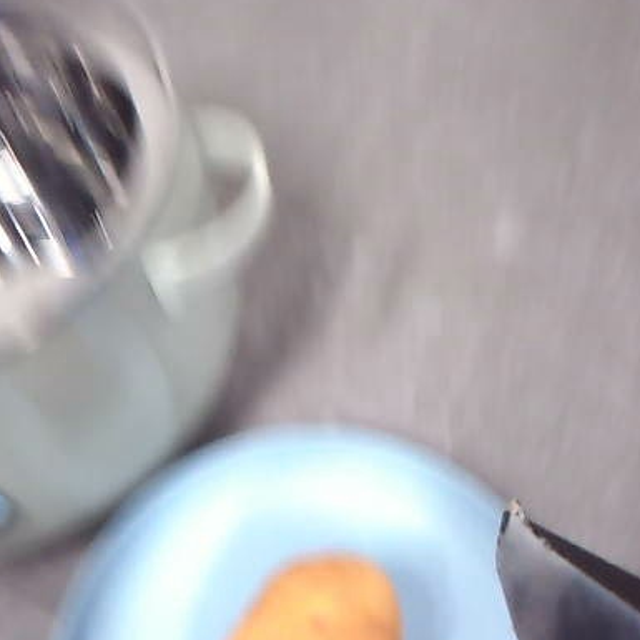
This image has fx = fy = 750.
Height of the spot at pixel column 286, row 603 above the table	6 centimeters.
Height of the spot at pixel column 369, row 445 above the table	2 centimeters.
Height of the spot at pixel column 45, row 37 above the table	13 centimeters.
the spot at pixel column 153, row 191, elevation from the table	13 centimeters.
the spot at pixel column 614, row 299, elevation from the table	0 centimeters.
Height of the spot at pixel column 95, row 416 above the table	8 centimeters.
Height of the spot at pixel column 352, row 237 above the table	0 centimeters.
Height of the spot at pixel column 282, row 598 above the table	6 centimeters.
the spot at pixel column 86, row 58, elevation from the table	13 centimeters.
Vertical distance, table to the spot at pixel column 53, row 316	13 centimeters.
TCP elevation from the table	19 centimeters.
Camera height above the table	31 centimeters.
